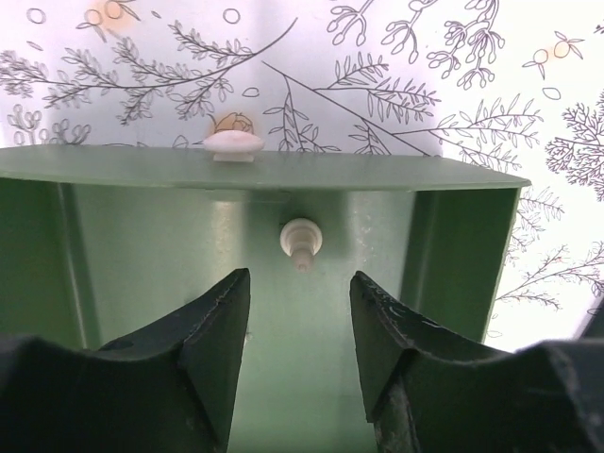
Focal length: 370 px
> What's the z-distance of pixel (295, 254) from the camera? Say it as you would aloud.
Fifteen centimetres
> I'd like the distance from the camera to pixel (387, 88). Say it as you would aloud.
Sixteen centimetres
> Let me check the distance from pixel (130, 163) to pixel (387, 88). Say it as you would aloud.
Eleven centimetres
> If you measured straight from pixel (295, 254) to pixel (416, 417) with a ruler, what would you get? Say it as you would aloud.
Nine centimetres
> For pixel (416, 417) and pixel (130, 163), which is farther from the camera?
Pixel (130, 163)
